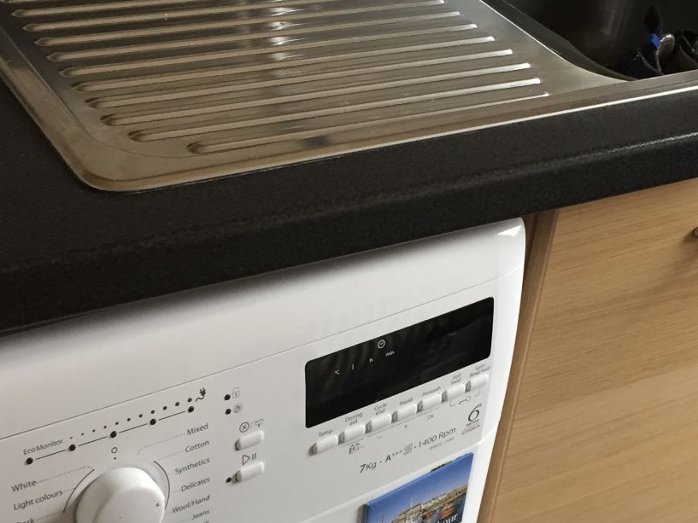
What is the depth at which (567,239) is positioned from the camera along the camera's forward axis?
87 cm

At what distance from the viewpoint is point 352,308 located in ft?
2.47

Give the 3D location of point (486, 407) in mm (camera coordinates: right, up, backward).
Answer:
(95, -101, -874)

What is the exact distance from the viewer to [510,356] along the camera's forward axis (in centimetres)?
87

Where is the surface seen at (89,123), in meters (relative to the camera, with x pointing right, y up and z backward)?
(-0.16, 0.08, -0.78)

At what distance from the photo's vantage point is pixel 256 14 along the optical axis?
3.16 ft

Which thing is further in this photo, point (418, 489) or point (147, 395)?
point (418, 489)

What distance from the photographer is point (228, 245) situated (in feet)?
2.26

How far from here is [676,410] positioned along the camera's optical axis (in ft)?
3.45

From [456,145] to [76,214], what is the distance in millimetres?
243

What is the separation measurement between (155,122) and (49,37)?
0.15 meters

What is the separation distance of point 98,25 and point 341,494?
1.22 ft

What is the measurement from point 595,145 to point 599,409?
270 mm

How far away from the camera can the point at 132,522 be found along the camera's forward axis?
700 millimetres

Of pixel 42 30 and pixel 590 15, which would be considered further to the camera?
pixel 590 15

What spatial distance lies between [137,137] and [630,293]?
39 cm

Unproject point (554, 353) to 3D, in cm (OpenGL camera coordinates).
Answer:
(15, -7, -93)

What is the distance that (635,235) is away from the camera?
90 centimetres

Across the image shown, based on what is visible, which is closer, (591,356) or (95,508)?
(95,508)

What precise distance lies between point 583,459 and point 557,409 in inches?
3.0

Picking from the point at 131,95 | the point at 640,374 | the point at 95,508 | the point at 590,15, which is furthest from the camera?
the point at 590,15

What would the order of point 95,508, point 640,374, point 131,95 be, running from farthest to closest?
point 640,374 > point 131,95 > point 95,508

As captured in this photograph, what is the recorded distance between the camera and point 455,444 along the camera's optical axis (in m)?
0.87
